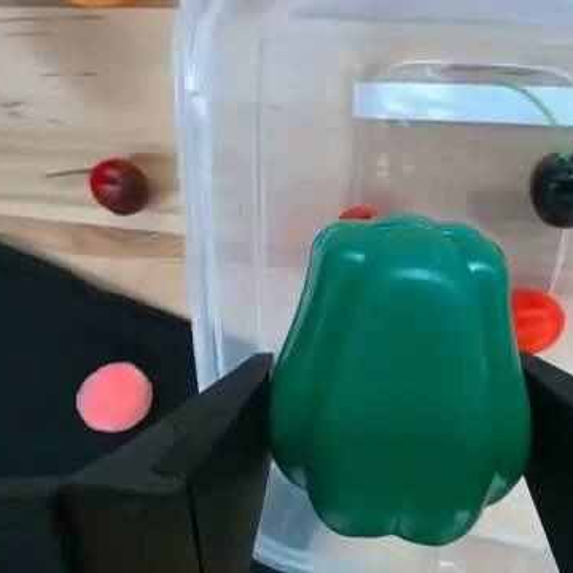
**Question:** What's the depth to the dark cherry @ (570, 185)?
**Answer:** 15.9 centimeters

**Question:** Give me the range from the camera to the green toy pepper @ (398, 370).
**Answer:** 7.8 centimeters

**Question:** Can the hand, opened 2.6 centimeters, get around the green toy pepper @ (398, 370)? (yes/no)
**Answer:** no

